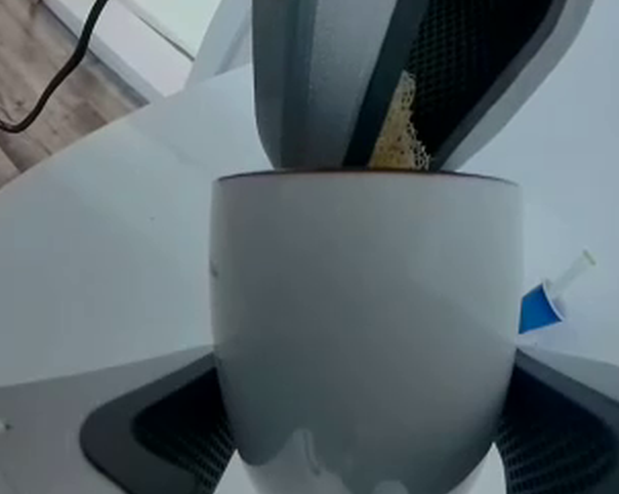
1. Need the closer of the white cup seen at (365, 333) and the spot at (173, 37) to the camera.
The white cup seen at (365, 333) is closer to the camera.
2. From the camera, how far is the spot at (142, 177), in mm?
232 mm, roughly.
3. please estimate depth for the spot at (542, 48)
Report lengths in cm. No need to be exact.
The depth is 5 cm.
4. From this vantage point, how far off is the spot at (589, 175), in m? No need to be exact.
That's 0.48 m.
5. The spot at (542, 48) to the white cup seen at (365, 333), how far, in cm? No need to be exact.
It's about 8 cm.
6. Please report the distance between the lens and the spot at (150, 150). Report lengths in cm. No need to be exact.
The depth is 25 cm.
